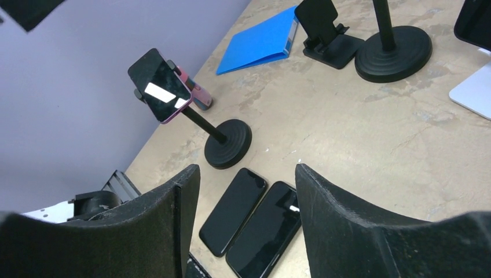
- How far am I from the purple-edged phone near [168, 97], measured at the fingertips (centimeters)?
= 30.2
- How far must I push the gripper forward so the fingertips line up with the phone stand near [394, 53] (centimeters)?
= 27.5
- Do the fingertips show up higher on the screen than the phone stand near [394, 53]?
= no
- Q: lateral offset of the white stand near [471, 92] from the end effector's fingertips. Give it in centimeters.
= 28.2 right
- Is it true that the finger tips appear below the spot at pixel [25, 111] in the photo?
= yes
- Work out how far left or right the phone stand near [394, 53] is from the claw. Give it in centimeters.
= 23.0 right
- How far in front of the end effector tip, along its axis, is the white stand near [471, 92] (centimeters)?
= 16.4
